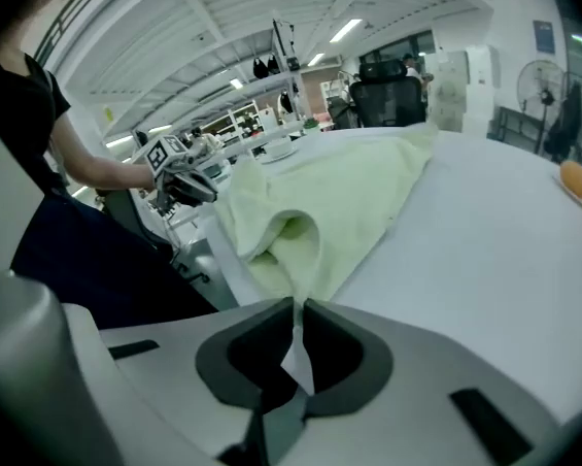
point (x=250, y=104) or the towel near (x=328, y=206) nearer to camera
the towel near (x=328, y=206)

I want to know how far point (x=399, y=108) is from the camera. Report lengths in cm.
74.2 cm

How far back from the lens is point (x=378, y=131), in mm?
437 mm

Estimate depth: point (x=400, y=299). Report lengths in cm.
10.5 cm

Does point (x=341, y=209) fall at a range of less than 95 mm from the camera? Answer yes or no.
no

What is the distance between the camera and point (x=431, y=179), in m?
0.188 m

